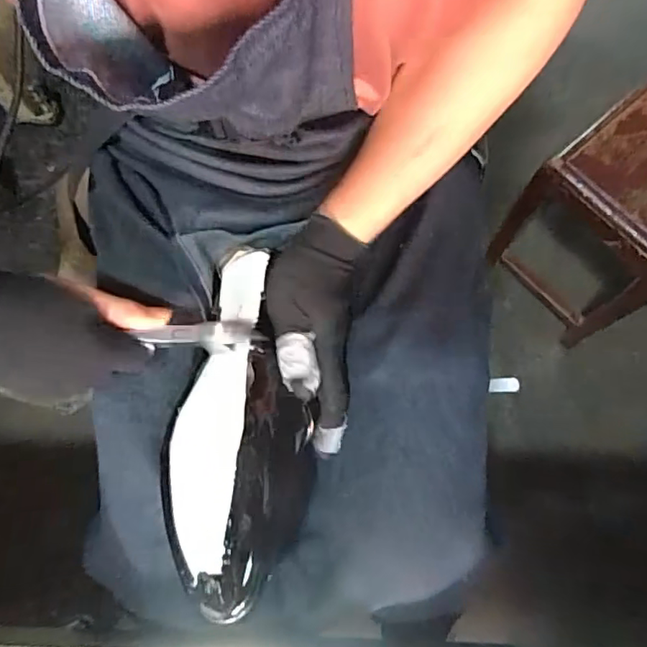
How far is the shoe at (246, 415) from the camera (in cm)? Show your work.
Opposite edges: (239, 251), (237, 621)
Actual span across the line of sight ≈ 27.0 cm
Apparent span = √((239 − 237)² + (621 − 251)²) = 370 px
Focal length ≈ 550 px
Depth = focal length × actual span ÷ apparent span = 550 × 27.0 ÷ 370 = 40.1 cm
